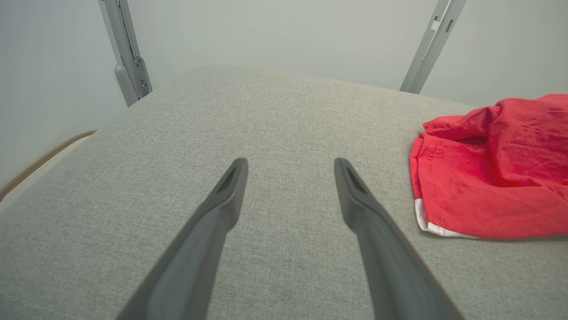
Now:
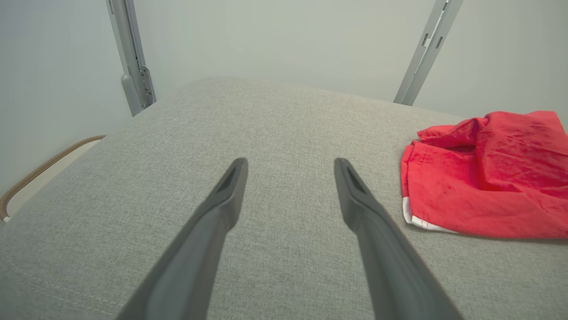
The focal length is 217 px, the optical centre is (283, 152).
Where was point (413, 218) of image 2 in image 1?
[429, 224]
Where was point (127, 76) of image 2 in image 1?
[120, 67]
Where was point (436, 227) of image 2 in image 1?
[454, 234]
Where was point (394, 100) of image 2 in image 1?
[400, 88]
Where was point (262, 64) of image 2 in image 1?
[261, 51]
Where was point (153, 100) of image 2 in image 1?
[149, 91]
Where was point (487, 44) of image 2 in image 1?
[500, 27]
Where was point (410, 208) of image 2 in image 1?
[425, 212]
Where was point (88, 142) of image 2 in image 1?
[82, 137]
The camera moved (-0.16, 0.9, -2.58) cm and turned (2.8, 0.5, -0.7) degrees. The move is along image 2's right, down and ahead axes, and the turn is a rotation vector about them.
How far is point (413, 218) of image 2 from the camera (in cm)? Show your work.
Same point in image 1: (429, 224)
Lens distortion: small
With the camera's turn undone = (429, 224) rotated by (-2.8, -0.5, 0.7) degrees = (428, 237)
Disparity in y = 237 − 218 = 19 px
Pixels from centre = 237 − 152 = 85 px
Depth = (focal length × move down − pixels from centre × move ahead) / disparity = (217 × 0.9 − 85 × (-2.58)) / 19 = (195.3 − (-219.3)) / 19 = 414.6 / 19 = 21.8 cm
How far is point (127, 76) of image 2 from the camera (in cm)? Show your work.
Same point in image 1: (120, 67)
Lens distortion: small
With the camera's turn undone = (120, 67) rotated by (-2.8, -0.5, 0.7) degrees = (121, 77)
Disparity in x = 121 − 127 = -6 px, too small to triangulate
Depth ≈ 71.0 cm
